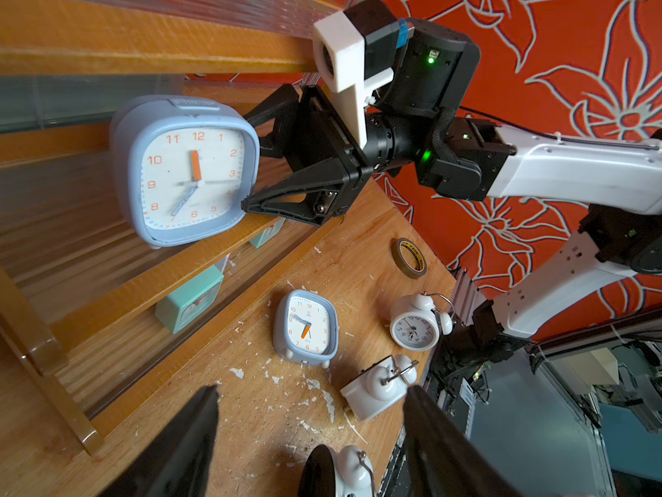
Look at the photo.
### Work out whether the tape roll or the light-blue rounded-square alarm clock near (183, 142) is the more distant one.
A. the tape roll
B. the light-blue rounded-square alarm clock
A

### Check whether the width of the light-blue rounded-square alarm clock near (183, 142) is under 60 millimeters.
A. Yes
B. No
B

